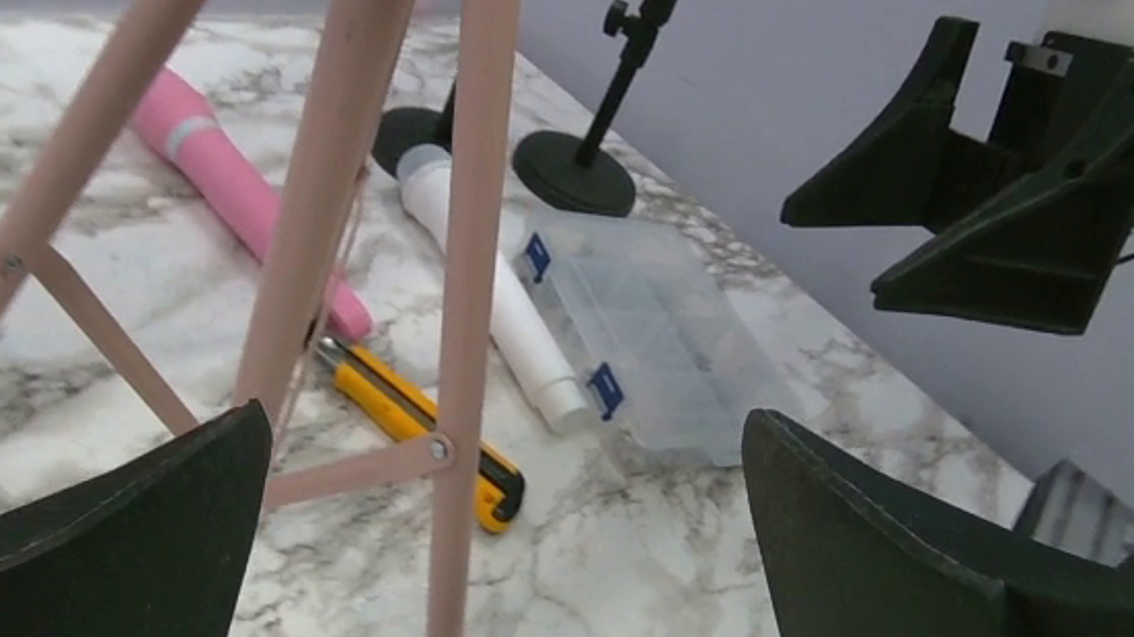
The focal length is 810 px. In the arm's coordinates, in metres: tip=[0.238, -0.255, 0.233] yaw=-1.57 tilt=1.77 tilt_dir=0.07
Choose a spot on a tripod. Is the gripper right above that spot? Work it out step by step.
Tripod: at (344, 109)
Spot straight below the gripper: below the picture
Offset right in the picture ≈ -0.050 m
Offset up in the picture ≈ 0.100 m
Picture right, in the arm's axes = (cos(yaw), sin(yaw)) = (cos(-1.57), sin(-1.57)) = (0.001, -1.000)
Picture up, in the arm's axes = (-sin(yaw), cos(yaw)) = (1.000, 0.001)
Move = offset right × picture right + offset up × picture up = -0.050 × (0.001, -1.000) + 0.100 × (1.000, 0.001) = (0.100, 0.050) m
New position = tip + move = (0.238, -0.255) + (0.100, 0.050) = (0.338, -0.205) m
Distance to move = √(0.100² + 0.050²) = 0.112 m
Lined up (within 0.02 m)? 0.112 ≥ 0.02, so no
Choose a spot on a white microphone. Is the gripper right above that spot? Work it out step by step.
White microphone: at (545, 377)
Spot straight below the gripper: below the picture
Offset right in the picture ≈ 0.077 m
Offset up in the picture ≈ 0.247 m
Picture right, in the arm's axes = (cos(yaw), sin(yaw)) = (cos(-1.57), sin(-1.57)) = (0.001, -1.000)
Picture up, in the arm's axes = (-sin(yaw), cos(yaw)) = (1.000, 0.001)
Move = offset right × picture right + offset up × picture up = 0.077 × (0.001, -1.000) + 0.247 × (1.000, 0.001) = (0.247, -0.077) m
New position = tip + move = (0.238, -0.255) + (0.247, -0.077) = (0.485, -0.332) m
Distance to move = √(0.247² + (-0.077)²) = 0.259 m
Lined up (within 0.02 m)? 0.259 ≥ 0.02, so no
